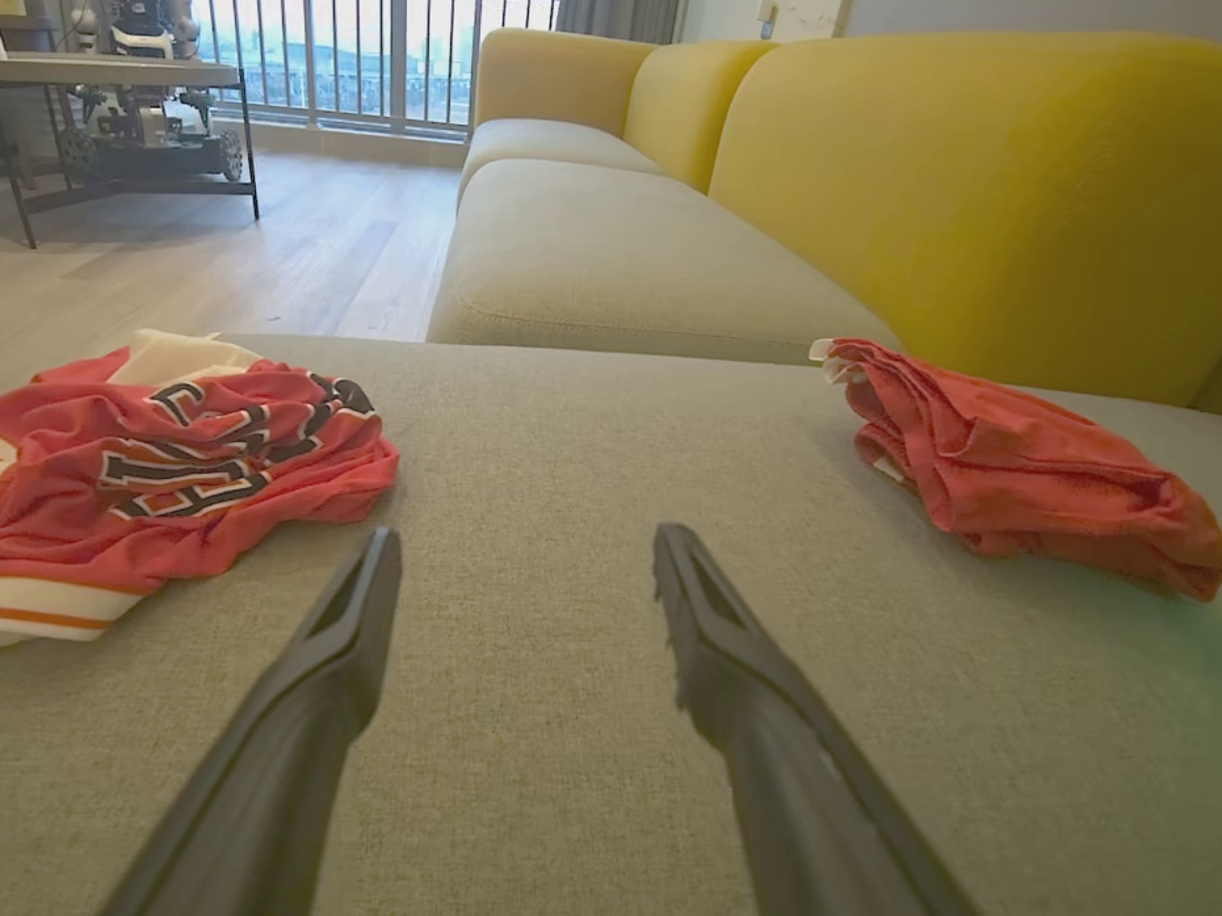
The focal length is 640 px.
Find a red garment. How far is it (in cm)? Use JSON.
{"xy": [1032, 479], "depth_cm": 28.4}
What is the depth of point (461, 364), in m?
0.462
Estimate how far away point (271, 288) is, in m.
1.675
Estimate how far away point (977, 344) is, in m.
0.715
